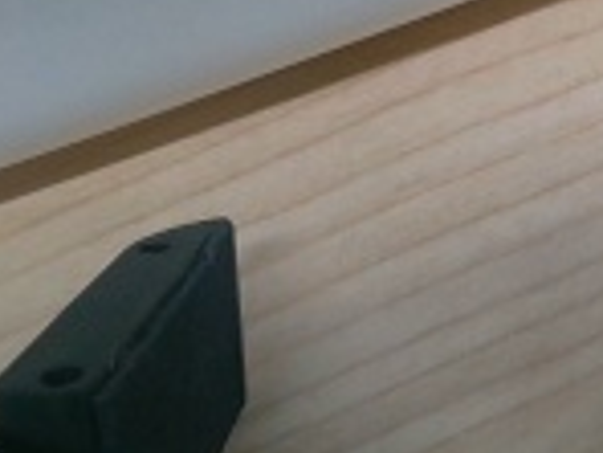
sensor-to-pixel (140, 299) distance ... 8.0 centimetres
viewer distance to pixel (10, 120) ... 11.1 centimetres
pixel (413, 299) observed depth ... 11.2 centimetres
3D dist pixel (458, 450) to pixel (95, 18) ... 6.4 centimetres
